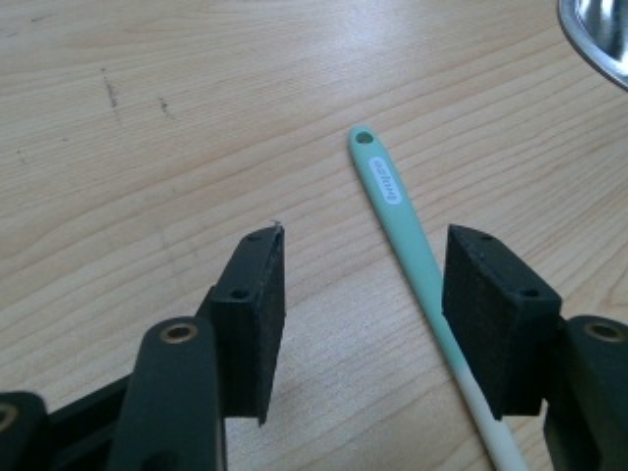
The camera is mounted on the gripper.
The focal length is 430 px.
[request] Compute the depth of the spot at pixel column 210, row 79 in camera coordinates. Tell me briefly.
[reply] The camera is 0.210 m from the spot at pixel column 210, row 79.
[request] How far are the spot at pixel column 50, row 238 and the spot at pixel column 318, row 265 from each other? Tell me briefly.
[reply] That's roughly 0.104 m.
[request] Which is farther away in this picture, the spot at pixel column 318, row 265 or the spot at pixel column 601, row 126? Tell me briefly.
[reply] The spot at pixel column 601, row 126 is further away.
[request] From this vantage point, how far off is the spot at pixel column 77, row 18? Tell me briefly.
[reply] 0.232 m.
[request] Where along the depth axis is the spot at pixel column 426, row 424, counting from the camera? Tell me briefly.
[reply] The camera is 0.133 m from the spot at pixel column 426, row 424.
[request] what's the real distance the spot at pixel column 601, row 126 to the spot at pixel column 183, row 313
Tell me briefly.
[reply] Straight line: 0.206 m.
